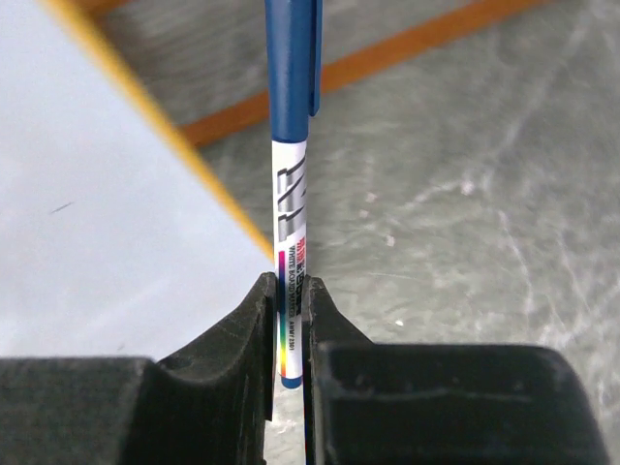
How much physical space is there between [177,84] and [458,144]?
0.247 m

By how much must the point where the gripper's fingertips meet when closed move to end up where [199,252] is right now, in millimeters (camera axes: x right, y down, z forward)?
(-64, -6, 115)

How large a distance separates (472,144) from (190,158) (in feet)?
0.764

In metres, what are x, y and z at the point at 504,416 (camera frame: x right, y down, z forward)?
(0.015, 0.014, 0.032)

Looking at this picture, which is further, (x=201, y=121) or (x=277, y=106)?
(x=201, y=121)

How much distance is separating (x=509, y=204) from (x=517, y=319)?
3.61 inches

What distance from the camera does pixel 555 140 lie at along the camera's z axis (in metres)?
0.331

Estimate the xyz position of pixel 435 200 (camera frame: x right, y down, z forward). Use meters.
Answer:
(0.102, -0.026, 0.343)

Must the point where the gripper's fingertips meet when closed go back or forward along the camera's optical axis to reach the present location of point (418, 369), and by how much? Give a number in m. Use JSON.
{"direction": "back", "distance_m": 0.115}

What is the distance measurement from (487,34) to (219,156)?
24.4 centimetres

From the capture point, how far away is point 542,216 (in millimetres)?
332

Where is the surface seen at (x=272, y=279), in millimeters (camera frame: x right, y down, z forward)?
(-12, 16, 140)

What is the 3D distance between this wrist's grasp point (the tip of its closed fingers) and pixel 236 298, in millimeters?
173

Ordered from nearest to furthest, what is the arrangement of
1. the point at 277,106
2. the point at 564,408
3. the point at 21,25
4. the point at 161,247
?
the point at 564,408, the point at 277,106, the point at 21,25, the point at 161,247

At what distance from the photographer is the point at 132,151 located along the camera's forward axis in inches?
7.88

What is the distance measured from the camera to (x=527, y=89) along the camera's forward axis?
0.334 m

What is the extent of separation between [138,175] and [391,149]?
0.688 ft

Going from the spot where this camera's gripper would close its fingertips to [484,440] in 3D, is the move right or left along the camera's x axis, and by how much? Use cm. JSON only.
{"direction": "right", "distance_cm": 1.8}

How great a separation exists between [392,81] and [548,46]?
0.411 feet

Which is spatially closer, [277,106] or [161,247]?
[277,106]

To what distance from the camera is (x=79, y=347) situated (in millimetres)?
291

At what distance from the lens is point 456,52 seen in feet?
1.117

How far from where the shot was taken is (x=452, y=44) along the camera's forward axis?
341 millimetres

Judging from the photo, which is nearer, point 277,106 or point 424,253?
point 277,106

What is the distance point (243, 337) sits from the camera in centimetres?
9.1

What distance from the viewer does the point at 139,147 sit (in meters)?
0.200

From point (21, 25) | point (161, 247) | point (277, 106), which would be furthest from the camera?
point (161, 247)
